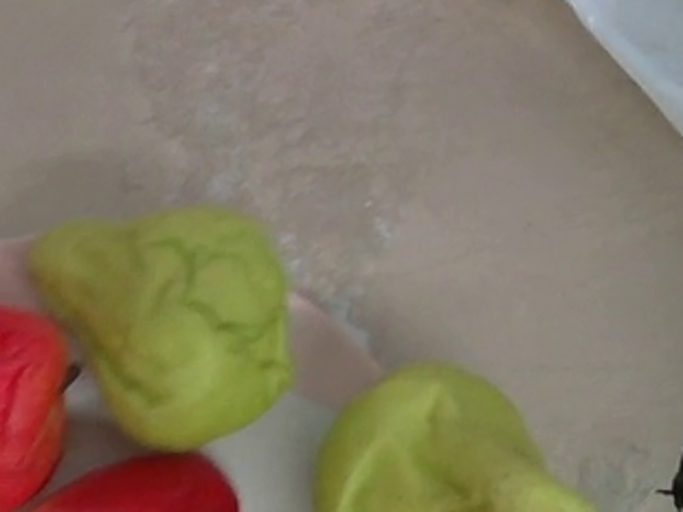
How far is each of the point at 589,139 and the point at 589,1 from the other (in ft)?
0.191

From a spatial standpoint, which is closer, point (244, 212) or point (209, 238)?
point (209, 238)

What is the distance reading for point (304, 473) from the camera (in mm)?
293

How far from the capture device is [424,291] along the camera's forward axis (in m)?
0.328

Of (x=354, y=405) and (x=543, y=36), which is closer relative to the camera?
(x=354, y=405)

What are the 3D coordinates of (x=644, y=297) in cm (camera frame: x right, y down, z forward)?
(12.0, 1.5, 35.6)

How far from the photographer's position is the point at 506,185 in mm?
352

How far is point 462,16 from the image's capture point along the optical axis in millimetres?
371

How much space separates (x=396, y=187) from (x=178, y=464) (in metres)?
0.137

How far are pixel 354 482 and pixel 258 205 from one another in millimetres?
111

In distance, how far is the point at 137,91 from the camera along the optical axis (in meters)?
0.316

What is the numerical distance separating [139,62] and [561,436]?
8.23 inches

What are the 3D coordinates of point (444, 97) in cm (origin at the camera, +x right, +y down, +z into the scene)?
(4.3, -6.6, 35.6)

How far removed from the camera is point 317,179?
1.075 ft

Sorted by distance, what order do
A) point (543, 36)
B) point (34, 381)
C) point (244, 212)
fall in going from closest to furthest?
point (34, 381) → point (244, 212) → point (543, 36)

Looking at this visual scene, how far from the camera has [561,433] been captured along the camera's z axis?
32.8cm

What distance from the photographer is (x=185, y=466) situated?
25.7 centimetres

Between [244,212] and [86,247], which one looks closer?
[86,247]

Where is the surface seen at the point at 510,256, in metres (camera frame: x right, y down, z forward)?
(0.065, -0.001, 0.343)

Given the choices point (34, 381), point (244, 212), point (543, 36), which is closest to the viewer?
point (34, 381)

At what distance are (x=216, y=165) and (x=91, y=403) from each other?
0.318ft

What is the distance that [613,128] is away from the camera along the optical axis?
376 mm

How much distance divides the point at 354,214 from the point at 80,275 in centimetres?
11.6
